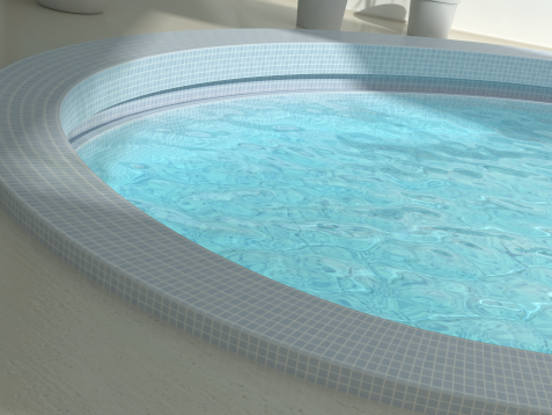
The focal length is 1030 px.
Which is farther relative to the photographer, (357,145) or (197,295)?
(357,145)

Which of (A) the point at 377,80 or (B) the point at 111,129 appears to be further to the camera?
(A) the point at 377,80

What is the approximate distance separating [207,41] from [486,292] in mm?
2743

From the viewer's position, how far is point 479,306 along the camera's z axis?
13.3ft

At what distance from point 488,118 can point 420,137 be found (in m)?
0.96

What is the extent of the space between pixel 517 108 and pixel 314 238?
139 inches

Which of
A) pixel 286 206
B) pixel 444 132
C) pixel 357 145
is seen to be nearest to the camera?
pixel 286 206

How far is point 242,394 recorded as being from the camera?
105 inches

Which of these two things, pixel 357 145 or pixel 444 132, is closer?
pixel 357 145

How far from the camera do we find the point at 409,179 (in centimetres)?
548

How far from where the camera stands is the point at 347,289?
4.02m

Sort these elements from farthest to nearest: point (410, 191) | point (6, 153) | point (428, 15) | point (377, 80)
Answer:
point (428, 15) → point (377, 80) → point (410, 191) → point (6, 153)

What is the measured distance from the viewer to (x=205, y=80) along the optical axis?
242 inches

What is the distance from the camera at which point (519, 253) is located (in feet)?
15.3

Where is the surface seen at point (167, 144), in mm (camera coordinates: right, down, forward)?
(-546, -316, 5385)

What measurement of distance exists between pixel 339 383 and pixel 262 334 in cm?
26

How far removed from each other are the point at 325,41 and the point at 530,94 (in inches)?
75.4

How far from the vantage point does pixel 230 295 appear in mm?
3031

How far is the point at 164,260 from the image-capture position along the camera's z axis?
320 centimetres

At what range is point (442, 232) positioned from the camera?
188 inches

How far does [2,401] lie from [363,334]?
0.99 m

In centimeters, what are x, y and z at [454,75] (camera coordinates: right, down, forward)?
(129, -95, 744)

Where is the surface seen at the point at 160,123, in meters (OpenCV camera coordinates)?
(-0.61, -0.45, 5.71)
